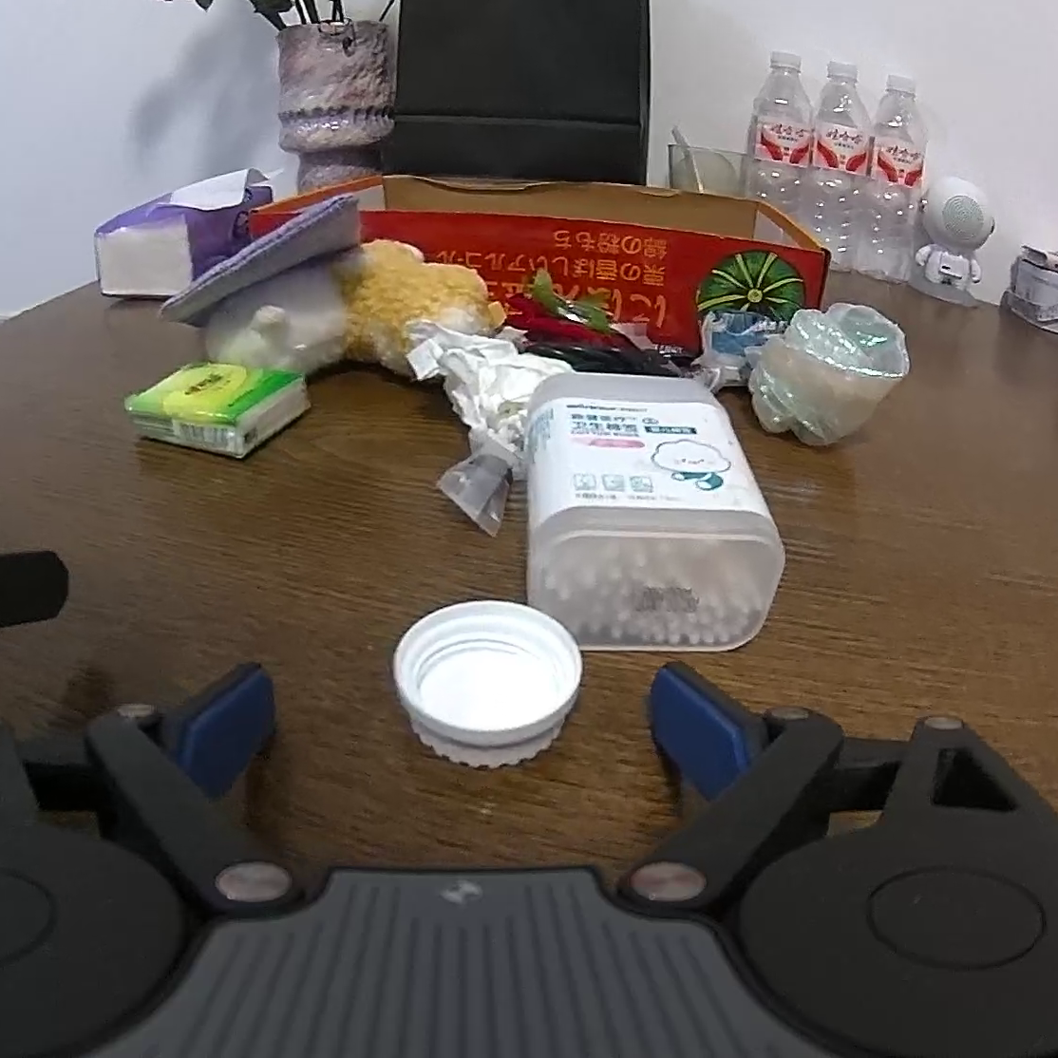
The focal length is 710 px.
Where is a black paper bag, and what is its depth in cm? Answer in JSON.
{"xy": [521, 47], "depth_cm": 58.2}
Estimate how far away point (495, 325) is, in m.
0.319
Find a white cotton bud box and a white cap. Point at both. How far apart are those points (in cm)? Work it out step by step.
White cotton bud box: at (653, 537), depth ~ 15.9 cm
White cap: at (490, 674), depth ~ 15.3 cm
Gap across the image ~ 4.8 cm
Depth gap = 15.9 - 15.3 = 0.6 cm
Total distance = sqrt(gap across the image**2 + depth gap**2) = sqrt(4.8**2 + 0.6**2) = 4.8 cm
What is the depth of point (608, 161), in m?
0.607
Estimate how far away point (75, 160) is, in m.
0.916
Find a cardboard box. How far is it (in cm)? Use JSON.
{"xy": [653, 250], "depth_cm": 33.9}
